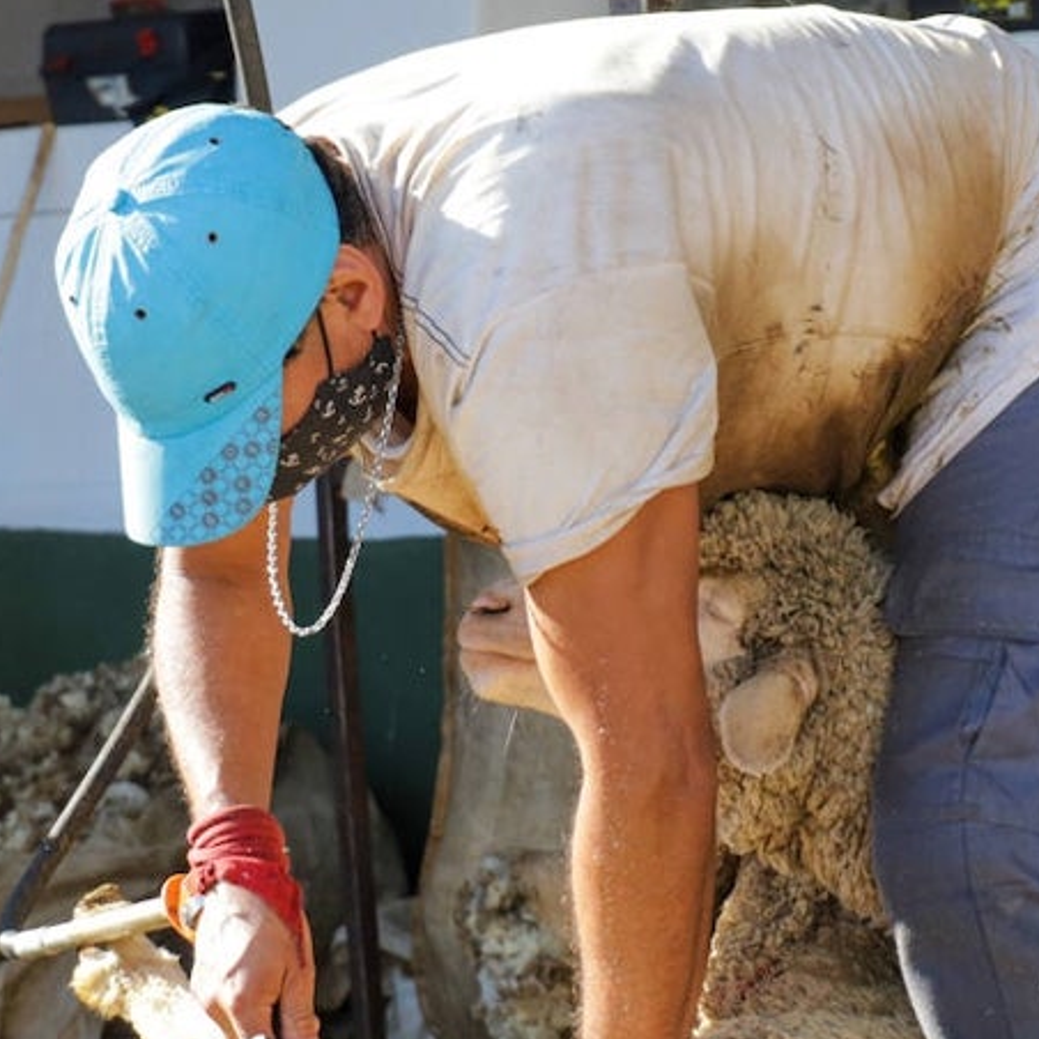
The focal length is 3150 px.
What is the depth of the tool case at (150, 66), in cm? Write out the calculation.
Endpoints: (41, 83), (231, 41)
Physical size ≈ 40.4 cm
Size in pixels = √((231 − 41)² + (83 − 41)²) = 195 px
Depth = focal length × physical size ÷ size in pixels = 3150 × 40.4 ÷ 195 = 652.6 cm
